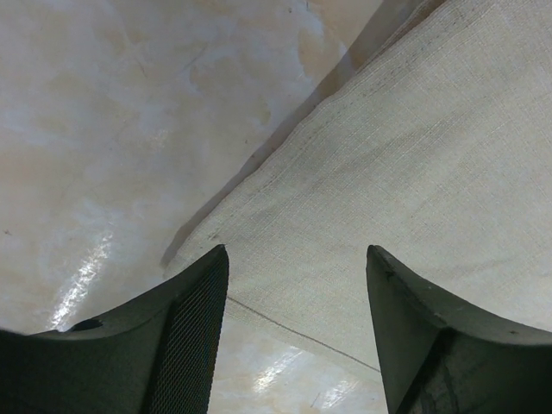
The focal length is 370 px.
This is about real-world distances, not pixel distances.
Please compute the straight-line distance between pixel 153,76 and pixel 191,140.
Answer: 1.1 inches.
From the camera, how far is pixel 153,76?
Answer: 5.6 inches.
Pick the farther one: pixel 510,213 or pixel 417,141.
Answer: Pixel 510,213.
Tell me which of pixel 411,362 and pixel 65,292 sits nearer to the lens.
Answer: Pixel 411,362.
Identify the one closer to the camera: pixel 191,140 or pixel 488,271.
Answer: Pixel 191,140.
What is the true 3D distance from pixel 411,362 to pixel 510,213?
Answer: 6.1 inches.
